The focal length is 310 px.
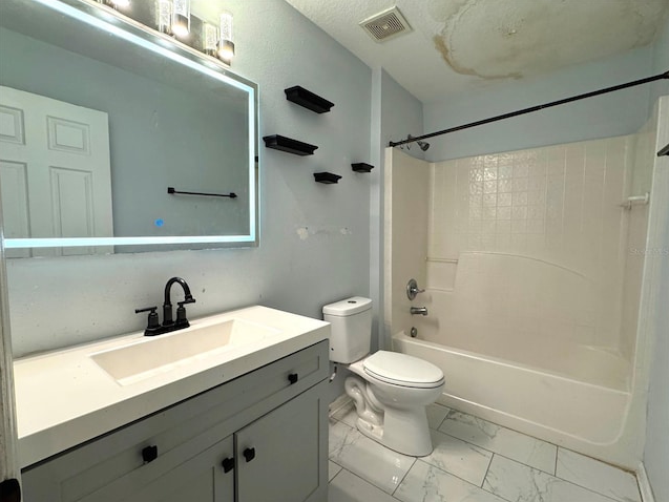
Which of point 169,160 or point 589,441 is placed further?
point 589,441

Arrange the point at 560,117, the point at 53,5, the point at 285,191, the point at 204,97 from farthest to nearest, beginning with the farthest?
the point at 560,117 > the point at 285,191 > the point at 204,97 > the point at 53,5

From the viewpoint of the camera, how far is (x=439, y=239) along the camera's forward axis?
2.87m

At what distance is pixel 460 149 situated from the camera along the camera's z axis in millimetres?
2803

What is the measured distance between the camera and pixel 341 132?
2.01 m

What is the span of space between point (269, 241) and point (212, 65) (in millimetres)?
807

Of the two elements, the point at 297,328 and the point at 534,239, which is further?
the point at 534,239

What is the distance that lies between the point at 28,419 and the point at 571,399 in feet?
7.45

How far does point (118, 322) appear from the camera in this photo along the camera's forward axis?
1.10m

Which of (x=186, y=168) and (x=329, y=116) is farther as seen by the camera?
(x=329, y=116)

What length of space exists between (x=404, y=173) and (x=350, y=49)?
95 centimetres

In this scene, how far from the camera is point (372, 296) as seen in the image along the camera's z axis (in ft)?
7.62

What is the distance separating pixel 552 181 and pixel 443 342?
154cm

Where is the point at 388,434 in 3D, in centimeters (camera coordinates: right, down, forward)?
(30, 103, 175)

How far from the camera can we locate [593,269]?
2213 millimetres

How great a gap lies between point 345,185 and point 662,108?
1.63m

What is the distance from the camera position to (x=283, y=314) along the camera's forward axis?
4.48 ft

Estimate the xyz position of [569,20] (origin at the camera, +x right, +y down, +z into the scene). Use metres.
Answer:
(1.32, -1.29, 1.75)

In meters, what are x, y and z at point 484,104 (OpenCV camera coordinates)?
(1.28, -1.25, 2.66)

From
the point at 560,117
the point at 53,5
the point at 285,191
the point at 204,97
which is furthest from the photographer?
the point at 560,117

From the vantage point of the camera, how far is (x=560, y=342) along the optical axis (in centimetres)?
230

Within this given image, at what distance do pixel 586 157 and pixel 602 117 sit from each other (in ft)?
0.99

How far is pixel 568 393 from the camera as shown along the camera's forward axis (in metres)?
1.74
